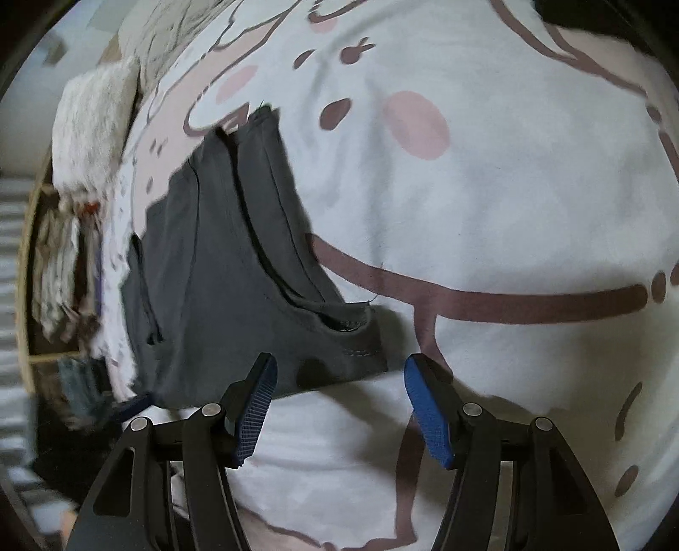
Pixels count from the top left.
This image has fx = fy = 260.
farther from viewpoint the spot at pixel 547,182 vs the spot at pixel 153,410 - The spot at pixel 153,410
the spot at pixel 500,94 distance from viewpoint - 3 inches
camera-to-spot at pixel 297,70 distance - 6 inches
